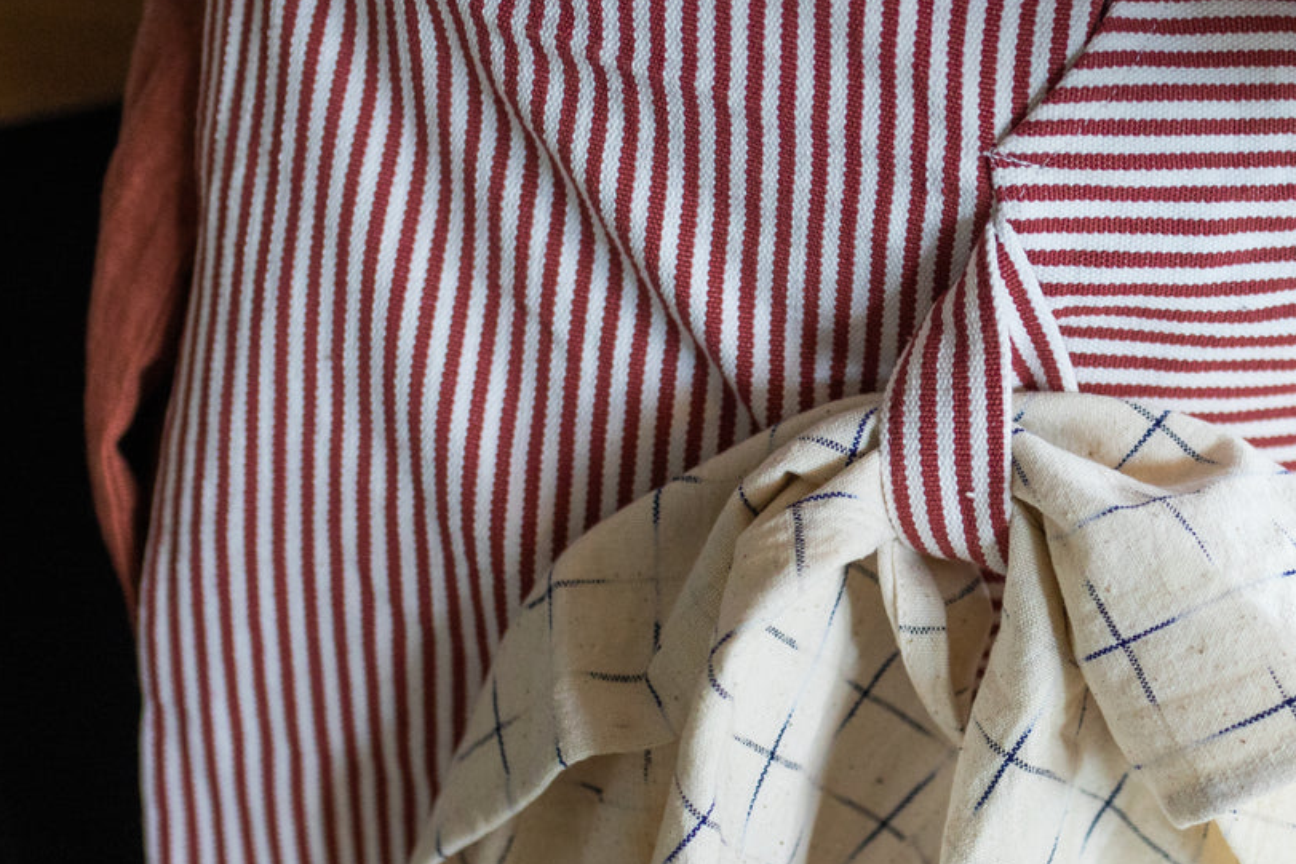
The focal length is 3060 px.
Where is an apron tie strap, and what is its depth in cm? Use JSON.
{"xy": [969, 403], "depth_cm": 74.5}
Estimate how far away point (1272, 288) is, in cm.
78.4
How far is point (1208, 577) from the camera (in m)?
0.732
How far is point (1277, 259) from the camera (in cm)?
78.0
